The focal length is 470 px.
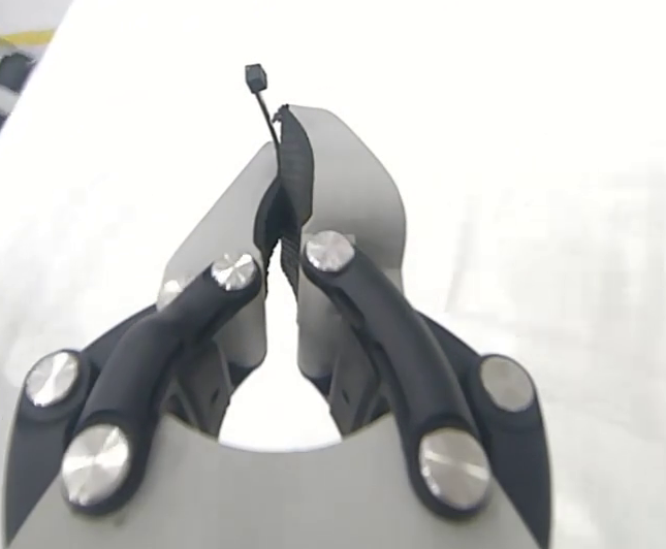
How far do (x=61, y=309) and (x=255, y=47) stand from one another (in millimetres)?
339

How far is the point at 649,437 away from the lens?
234 mm

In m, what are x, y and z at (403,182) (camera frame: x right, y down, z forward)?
(0.048, -0.065, 0.314)

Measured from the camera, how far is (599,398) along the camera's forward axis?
0.806 ft

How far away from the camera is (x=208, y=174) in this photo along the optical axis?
421 mm

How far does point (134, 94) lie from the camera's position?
50.6 centimetres

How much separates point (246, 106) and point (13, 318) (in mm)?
370

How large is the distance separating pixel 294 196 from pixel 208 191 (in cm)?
33.5

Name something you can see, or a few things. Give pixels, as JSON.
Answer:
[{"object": "zip tie", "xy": [255, 76]}]

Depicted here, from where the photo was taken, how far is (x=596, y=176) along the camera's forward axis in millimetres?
252

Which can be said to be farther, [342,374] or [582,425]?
[582,425]

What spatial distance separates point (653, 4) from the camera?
0.24 meters

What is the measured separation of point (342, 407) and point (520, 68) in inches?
10.54

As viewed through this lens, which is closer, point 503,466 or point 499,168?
point 503,466

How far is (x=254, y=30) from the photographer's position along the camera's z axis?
0.42m

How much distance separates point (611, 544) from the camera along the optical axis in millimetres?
239

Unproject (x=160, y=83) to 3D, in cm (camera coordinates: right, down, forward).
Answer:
(-20.0, -21.8, 48.3)

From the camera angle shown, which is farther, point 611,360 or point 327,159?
point 611,360
